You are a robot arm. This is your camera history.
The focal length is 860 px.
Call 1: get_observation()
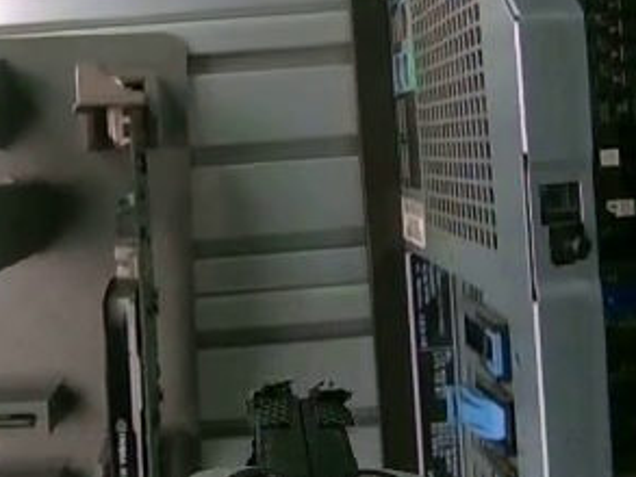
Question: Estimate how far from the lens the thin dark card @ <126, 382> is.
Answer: approximately 11.5 inches

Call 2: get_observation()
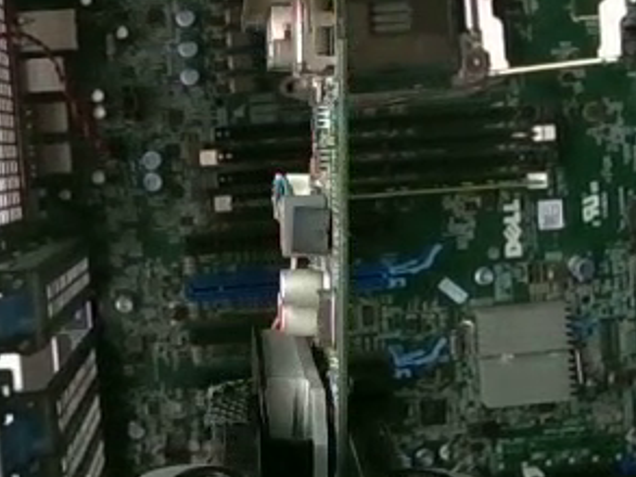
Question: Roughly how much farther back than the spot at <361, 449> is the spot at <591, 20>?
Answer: approximately 10.4 inches

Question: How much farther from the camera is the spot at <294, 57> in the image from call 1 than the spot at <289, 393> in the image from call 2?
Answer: 8.4 inches

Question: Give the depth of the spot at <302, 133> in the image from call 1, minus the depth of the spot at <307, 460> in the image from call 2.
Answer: 9.0 inches

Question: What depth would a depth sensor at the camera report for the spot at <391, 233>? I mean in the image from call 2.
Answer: approximately 15.5 inches

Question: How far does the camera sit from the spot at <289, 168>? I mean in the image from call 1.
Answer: approximately 14.5 inches

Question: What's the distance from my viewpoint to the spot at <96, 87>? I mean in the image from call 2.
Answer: approximately 14.6 inches

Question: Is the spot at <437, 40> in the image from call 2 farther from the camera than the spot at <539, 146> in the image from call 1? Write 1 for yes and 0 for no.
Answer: 1

